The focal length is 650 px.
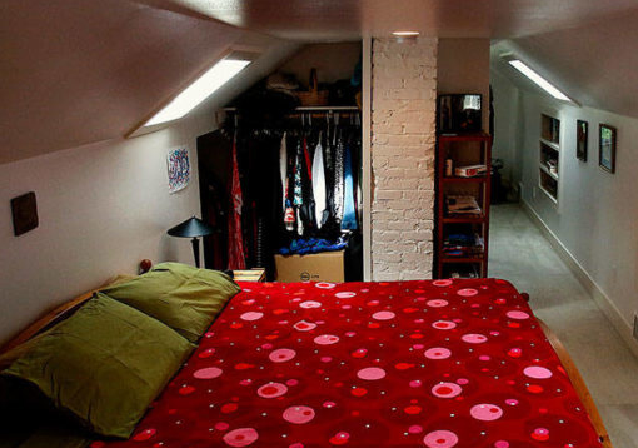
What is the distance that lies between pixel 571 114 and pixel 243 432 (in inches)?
187

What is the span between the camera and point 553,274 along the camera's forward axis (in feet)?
19.6

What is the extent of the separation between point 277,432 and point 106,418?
1.99ft

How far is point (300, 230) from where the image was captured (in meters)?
5.40

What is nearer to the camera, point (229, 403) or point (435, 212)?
point (229, 403)

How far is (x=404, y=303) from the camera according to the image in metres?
3.51

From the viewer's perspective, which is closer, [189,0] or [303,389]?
[189,0]

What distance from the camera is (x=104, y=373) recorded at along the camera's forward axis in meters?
2.57

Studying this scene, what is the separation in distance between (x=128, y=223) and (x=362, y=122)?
1837mm

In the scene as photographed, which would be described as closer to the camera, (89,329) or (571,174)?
(89,329)

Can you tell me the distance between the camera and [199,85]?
434cm

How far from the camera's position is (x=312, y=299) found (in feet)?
12.1

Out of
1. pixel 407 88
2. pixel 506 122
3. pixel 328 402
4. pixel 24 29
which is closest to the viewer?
pixel 24 29

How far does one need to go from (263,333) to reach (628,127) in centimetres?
298

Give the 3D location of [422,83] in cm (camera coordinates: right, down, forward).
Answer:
(75, -101, 463)

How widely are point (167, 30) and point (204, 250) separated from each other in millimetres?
2814

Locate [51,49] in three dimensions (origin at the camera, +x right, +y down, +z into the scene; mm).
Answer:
(-809, -539, 2145)

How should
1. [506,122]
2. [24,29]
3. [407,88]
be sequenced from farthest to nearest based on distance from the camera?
[506,122] → [407,88] → [24,29]

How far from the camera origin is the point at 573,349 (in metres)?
4.44

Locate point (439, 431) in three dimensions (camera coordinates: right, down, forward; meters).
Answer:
(0.44, 0.75, 2.33)

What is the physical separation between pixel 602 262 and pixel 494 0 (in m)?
3.56

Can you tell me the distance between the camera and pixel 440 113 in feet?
16.0

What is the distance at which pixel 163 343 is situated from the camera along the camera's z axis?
296 centimetres
